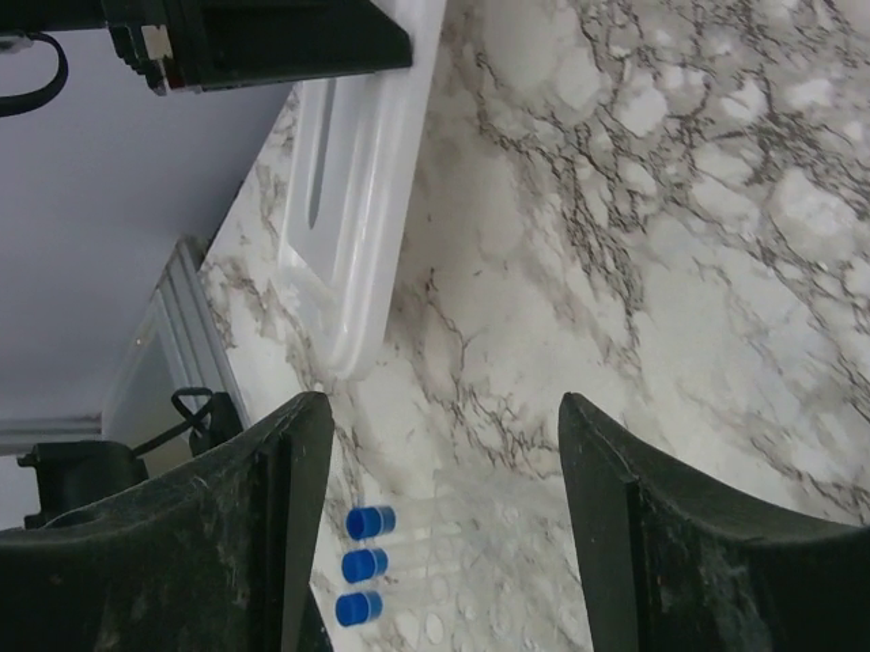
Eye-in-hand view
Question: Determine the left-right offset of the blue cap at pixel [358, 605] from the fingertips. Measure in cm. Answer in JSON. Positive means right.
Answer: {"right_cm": -3.9}

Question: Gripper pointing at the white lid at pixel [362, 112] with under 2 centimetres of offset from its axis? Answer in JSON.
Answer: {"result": false}

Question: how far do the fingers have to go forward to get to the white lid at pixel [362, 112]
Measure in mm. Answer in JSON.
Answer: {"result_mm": 156}

